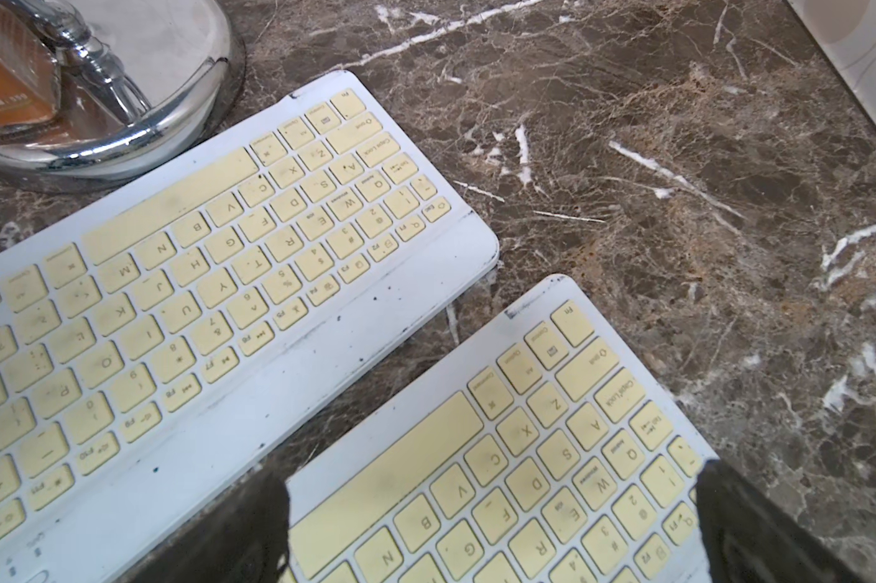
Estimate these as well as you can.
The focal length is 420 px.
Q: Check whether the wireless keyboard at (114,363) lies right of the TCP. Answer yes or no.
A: no
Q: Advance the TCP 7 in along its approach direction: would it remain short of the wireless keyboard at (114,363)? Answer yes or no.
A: no
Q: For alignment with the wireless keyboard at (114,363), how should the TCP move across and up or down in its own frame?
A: left by 6.3 in, then down by 1.3 in
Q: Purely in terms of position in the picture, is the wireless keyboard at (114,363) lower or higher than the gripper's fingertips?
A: higher
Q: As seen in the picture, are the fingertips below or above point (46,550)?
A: above
